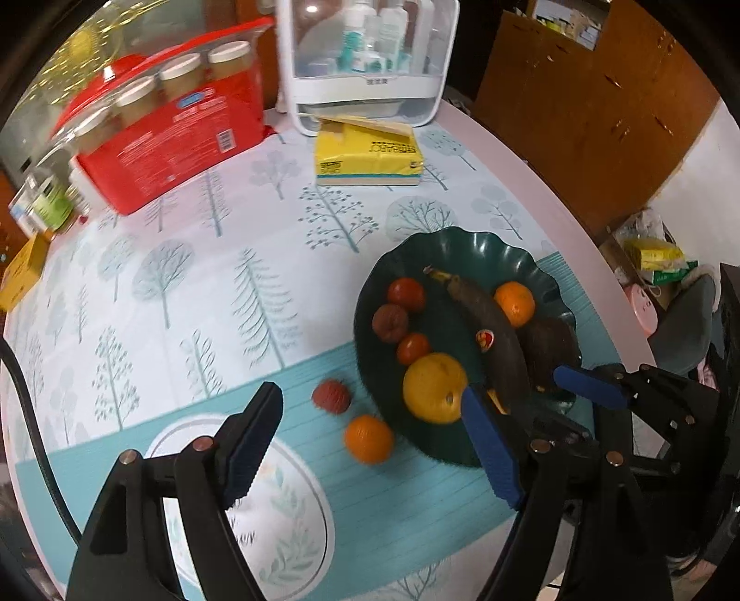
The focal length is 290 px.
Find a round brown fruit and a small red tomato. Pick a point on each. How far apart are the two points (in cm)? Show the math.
Round brown fruit: at (389, 320), depth: about 23.3 cm
Small red tomato: at (407, 293), depth: about 24.7 cm
Gap across the image: about 2.9 cm
Depth gap = 24.7 - 23.3 = 1.4 cm
Distance = sqrt(gap across the image^2 + depth gap^2) = sqrt(2.9^2 + 1.4^2) = 3.2 cm
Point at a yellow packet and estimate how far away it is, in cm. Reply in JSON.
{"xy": [358, 151], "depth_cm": 29.8}
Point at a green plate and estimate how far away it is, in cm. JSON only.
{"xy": [481, 257], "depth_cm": 29.0}
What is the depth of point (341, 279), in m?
0.28
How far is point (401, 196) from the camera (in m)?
0.34
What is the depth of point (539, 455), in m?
0.07
